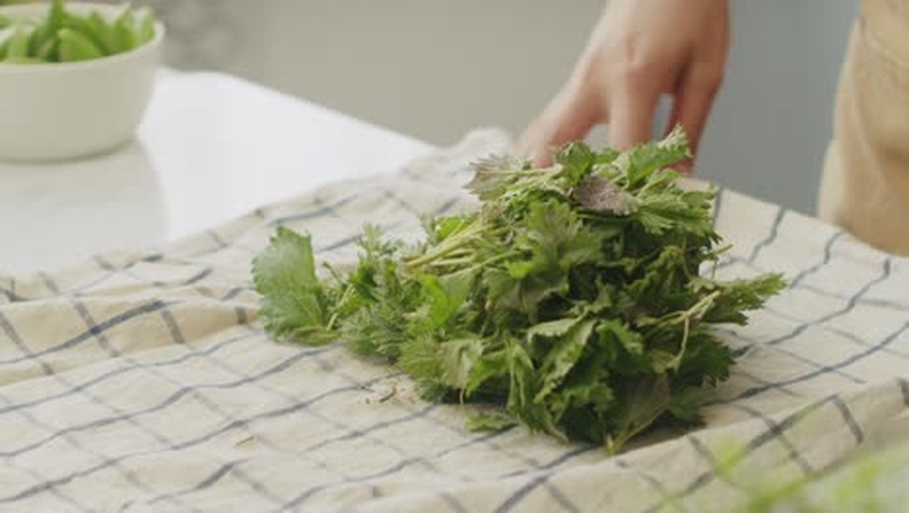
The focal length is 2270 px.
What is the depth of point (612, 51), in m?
1.616
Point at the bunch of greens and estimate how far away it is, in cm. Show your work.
Pixel: (537, 298)
Edge pixels: (265, 302), (781, 286)
Apparent size = sqrt((781 - 265)^2 + (302 - 286)^2) = 516 px
True size: about 28.0 cm
Distance = focal length * true size / apparent size = 2270 * 28.0 / 516 = 123.2 cm
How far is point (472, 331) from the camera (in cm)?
123.2
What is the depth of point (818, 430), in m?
1.188
